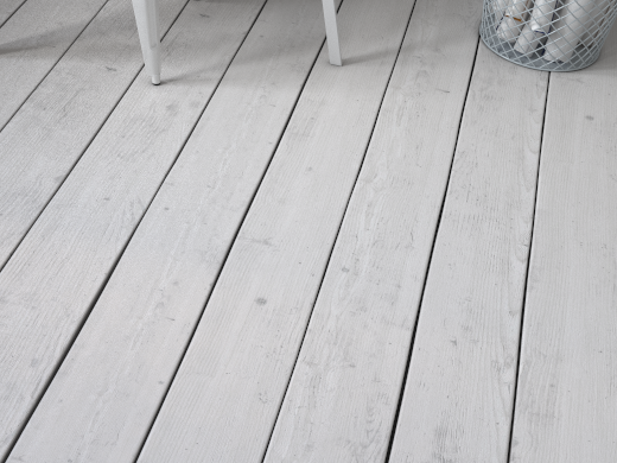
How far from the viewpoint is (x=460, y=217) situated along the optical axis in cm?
199

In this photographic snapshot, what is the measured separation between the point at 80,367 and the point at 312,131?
0.77 m

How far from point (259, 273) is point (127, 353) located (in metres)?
0.29

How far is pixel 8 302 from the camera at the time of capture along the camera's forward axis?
1703mm

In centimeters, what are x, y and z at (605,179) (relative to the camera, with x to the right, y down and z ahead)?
(60, -10, 213)

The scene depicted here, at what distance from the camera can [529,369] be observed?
170 centimetres

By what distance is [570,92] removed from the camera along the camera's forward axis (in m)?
2.37

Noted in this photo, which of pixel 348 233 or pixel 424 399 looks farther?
pixel 348 233

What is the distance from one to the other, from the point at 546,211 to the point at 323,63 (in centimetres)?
64

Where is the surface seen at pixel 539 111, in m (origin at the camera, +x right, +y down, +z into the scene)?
(0.50, -0.26, 2.30)

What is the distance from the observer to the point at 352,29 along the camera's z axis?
2497mm

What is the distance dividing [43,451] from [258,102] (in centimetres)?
97

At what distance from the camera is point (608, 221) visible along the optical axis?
202 centimetres

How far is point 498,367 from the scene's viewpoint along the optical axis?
5.58 ft

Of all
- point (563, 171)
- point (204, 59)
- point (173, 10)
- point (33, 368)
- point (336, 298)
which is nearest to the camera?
point (33, 368)

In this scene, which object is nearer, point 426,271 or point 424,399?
point 424,399

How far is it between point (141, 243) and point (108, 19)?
787 mm

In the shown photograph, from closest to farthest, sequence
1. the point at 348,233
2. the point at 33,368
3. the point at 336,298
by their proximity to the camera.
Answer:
the point at 33,368
the point at 336,298
the point at 348,233

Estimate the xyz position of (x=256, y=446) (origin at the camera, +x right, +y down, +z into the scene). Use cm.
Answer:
(-8, 31, 153)

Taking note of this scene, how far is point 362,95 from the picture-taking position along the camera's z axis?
89.7 inches

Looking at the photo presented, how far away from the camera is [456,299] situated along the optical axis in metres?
1.81

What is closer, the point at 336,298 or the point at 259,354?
the point at 259,354

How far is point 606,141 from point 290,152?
683 millimetres
